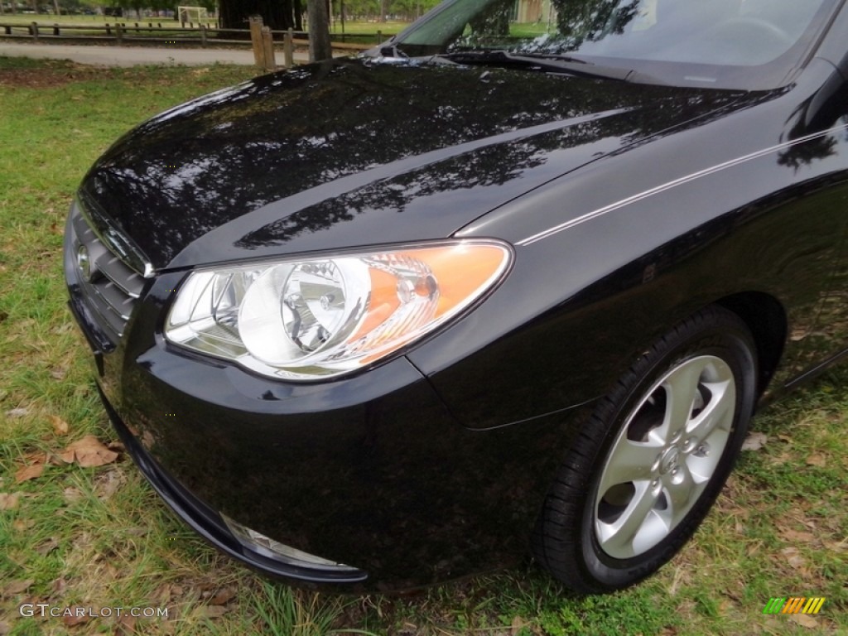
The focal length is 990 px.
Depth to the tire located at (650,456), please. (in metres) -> Somewhere near 1.748 m.
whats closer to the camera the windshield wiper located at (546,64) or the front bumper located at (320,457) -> the front bumper
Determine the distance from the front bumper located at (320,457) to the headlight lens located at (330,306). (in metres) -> Around 0.228 m, point to point.
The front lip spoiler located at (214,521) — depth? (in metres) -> It's 1.652 m away.
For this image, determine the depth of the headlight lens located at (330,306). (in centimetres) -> I'd estimate 150.5 cm.
